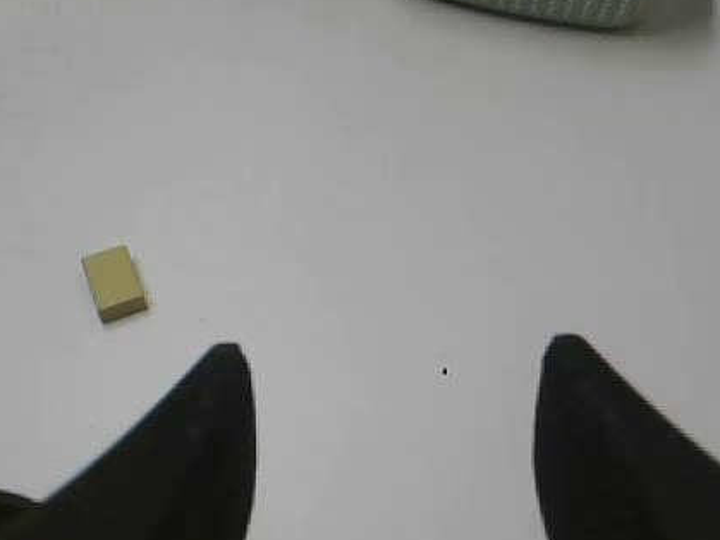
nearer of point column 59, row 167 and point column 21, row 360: Point column 21, row 360
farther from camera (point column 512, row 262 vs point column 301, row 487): Point column 512, row 262
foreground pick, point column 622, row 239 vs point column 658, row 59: Point column 622, row 239
